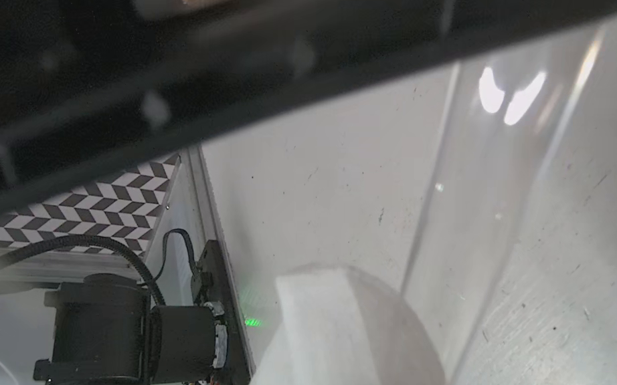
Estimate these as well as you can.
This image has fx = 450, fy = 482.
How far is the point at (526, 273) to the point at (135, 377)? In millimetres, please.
302

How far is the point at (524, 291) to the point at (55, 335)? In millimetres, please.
310

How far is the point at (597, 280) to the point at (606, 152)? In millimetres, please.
43

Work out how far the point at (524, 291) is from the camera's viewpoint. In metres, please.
0.179

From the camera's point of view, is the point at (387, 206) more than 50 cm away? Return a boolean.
false

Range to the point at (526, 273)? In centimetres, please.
17.9

